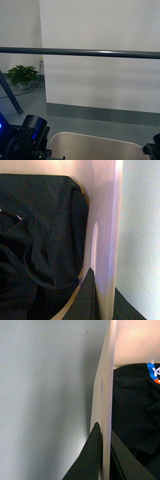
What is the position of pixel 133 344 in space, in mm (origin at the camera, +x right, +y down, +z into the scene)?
(83, -86, 202)

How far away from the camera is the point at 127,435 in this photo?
239 millimetres

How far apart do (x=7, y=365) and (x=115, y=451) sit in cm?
32.9

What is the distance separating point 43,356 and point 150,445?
11.50 inches

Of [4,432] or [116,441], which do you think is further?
[4,432]

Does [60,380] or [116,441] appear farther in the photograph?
[60,380]

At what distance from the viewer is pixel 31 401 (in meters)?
0.304

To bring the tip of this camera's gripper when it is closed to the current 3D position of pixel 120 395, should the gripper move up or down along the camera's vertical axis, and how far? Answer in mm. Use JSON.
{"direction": "up", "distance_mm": 28}

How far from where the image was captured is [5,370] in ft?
1.035

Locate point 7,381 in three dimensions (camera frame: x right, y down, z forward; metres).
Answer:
(-0.165, -0.042, 0.312)

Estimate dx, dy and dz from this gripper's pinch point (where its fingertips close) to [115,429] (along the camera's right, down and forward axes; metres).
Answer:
(0.049, 0.033, 0.139)

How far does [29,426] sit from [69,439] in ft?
0.306

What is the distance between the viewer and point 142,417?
246 millimetres

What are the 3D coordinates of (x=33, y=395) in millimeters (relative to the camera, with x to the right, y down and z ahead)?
(-106, -11, 306)

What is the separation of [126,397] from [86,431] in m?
0.114

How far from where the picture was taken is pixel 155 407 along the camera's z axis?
9.62 inches

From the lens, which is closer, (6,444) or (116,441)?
(116,441)

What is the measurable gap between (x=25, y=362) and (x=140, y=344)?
0.248 meters

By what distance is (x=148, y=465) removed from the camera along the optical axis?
0.208 meters

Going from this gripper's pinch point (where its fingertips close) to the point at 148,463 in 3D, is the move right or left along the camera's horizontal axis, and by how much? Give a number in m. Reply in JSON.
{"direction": "right", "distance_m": 0.097}

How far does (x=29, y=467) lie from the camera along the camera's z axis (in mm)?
286

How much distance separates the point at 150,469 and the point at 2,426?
304 millimetres

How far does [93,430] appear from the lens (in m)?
0.086

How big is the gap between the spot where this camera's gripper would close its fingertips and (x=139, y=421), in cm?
17.4

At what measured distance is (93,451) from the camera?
0.069 metres
